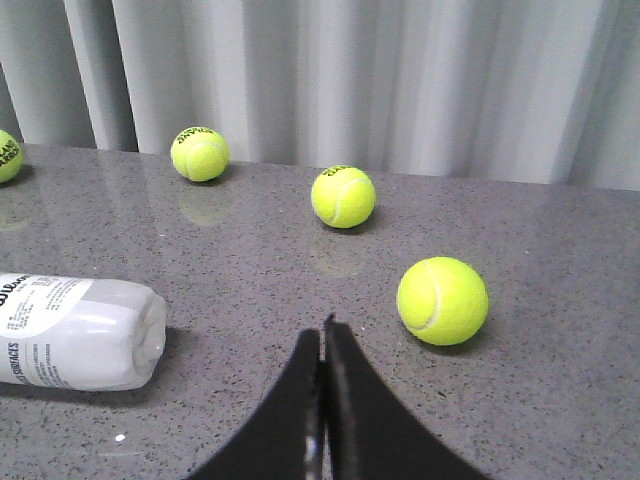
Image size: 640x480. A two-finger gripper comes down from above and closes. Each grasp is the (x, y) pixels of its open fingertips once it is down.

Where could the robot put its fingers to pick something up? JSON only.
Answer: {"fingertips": [[302, 196], [384, 202]]}

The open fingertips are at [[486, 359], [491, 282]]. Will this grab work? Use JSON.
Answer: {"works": false, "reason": "slips"}

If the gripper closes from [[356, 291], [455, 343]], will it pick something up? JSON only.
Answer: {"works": false, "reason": "slips"}

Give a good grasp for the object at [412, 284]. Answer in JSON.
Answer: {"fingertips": [[389, 283], [499, 322]]}

